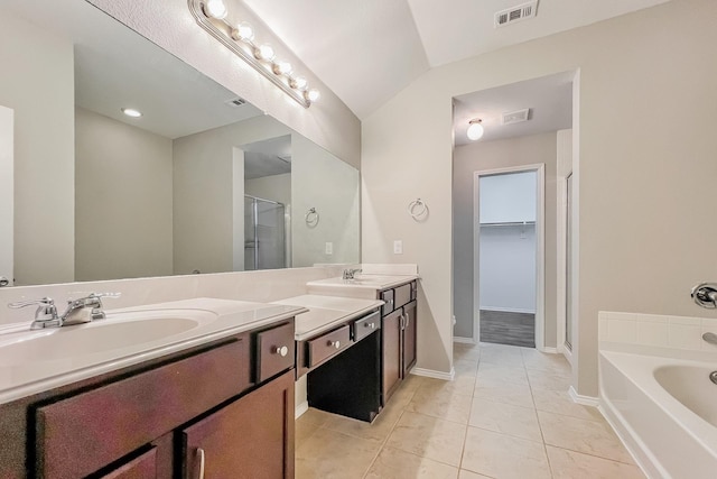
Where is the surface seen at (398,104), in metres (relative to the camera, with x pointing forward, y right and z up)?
(2.63, 0.36, 1.21)

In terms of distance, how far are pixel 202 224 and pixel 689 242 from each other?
2.82m

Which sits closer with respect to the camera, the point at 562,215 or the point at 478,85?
the point at 478,85

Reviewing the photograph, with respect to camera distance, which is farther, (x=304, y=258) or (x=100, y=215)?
(x=304, y=258)

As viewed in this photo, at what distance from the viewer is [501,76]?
228cm

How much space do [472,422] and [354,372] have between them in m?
0.79

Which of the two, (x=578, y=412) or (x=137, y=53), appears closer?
(x=137, y=53)

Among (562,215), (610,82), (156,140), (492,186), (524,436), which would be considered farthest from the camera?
(492,186)

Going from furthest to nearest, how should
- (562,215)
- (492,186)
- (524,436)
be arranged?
(492,186) → (562,215) → (524,436)

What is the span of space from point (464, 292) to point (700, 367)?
1.93 meters

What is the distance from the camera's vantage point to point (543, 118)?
2793 mm

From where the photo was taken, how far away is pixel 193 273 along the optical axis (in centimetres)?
130

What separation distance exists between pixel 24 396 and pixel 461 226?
3543 mm

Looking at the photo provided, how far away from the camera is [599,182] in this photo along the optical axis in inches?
78.7

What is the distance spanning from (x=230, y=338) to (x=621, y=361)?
2.21 m

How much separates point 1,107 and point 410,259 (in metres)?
2.34

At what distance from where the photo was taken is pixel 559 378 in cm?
244

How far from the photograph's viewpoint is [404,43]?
215cm

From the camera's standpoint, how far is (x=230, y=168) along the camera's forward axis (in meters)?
1.52

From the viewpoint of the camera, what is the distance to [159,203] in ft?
4.02

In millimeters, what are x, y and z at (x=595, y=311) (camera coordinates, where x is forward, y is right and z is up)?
(2008, 1624, -491)

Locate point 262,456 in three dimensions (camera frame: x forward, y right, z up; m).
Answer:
(0.90, -0.30, -0.67)

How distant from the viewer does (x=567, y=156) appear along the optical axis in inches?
119
